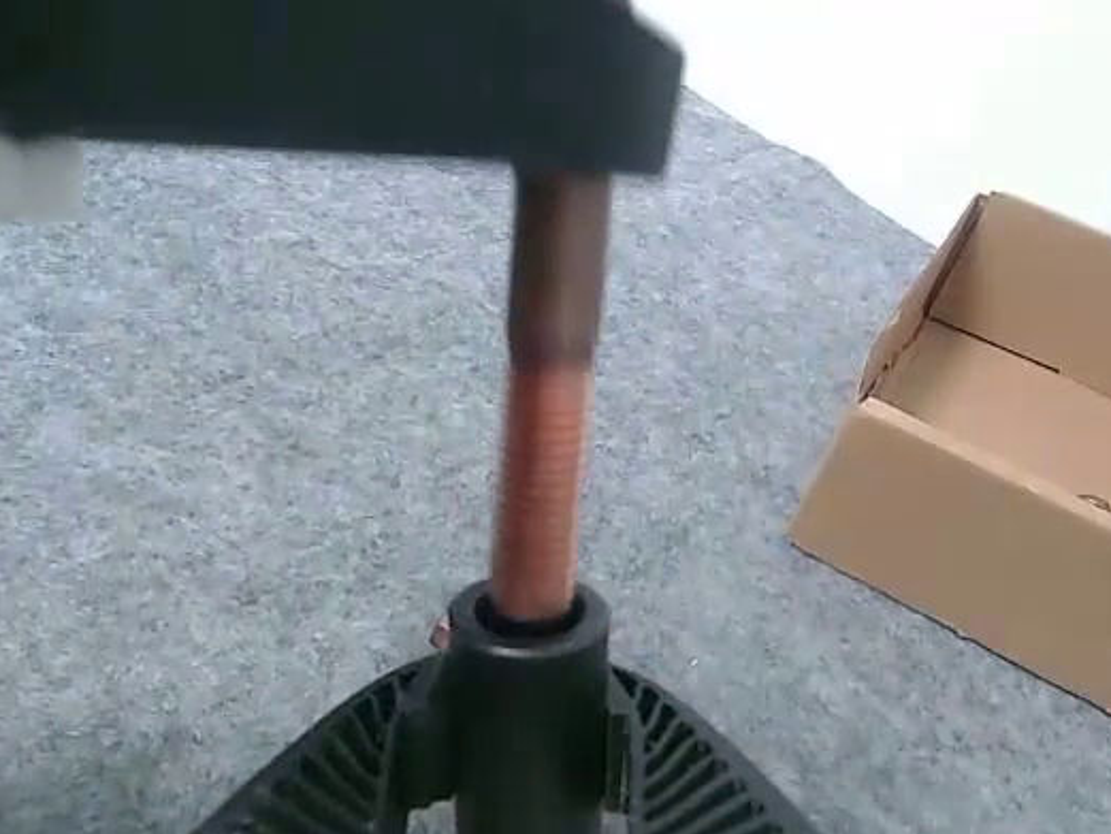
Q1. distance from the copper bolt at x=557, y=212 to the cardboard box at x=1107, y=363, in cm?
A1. Going straight from the copper bolt at x=557, y=212 to the cardboard box at x=1107, y=363 covers 40.7 centimeters.

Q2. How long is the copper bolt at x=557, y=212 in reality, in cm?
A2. End to end, the copper bolt at x=557, y=212 spans about 5.0 centimeters.

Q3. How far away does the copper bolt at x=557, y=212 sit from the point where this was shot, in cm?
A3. From where the picture was taken, the copper bolt at x=557, y=212 is about 10.0 centimeters away.

